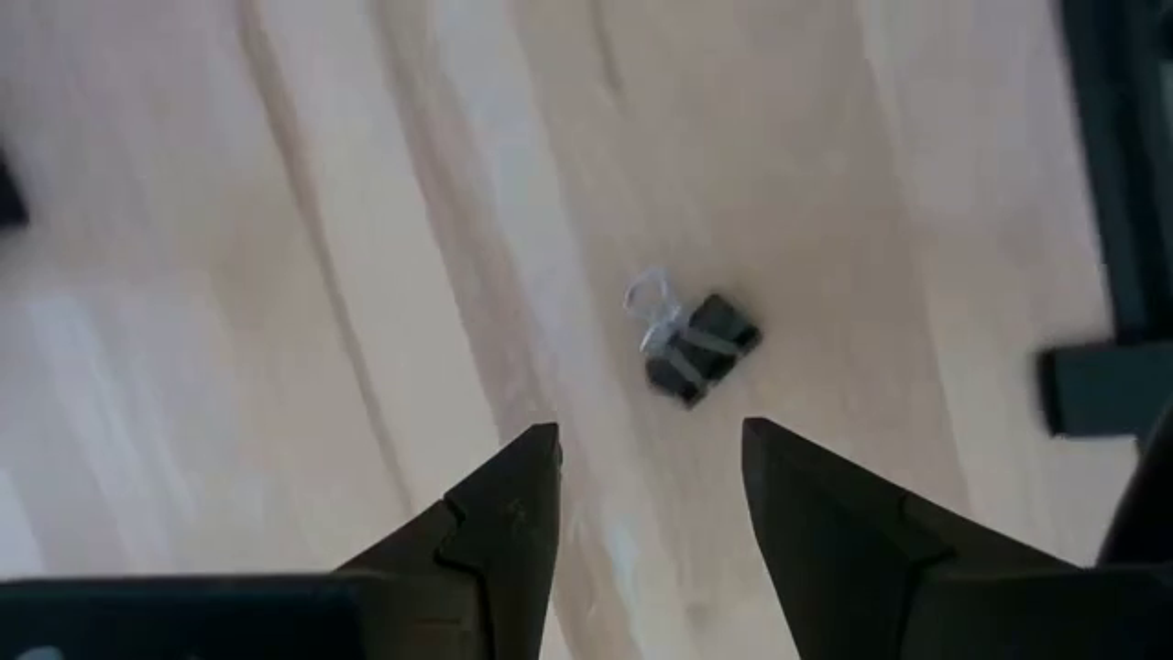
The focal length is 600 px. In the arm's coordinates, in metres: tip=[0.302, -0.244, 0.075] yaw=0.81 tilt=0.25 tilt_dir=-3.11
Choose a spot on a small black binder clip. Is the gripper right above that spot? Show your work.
Small black binder clip: at (697, 345)
Going straight down, the gripper lands at: (668, 359)
Error right in the image ~ 0.009 m
Error up in the image ~ 0.004 m
Image right, in the arm's axes = (cos(yaw), sin(yaw)) = (cos(0.81), sin(0.81)) = (0.689, 0.724)
Image up, in the arm's axes = (-sin(yaw), cos(yaw)) = (-0.724, 0.689)
Move = error right * image right + error up * image up = 0.009 * (0.689, 0.724) + 0.004 * (-0.724, 0.689) = (0.003, 0.009) m
New position = tip + move = (0.302, -0.244) + (0.003, 0.009) = (0.305, -0.235) m
Length of the move = sqrt(0.003**2 + 0.009**2) = 0.009 m
Lined up (within 0.02 m)? 0.009 < 0.02, so yes
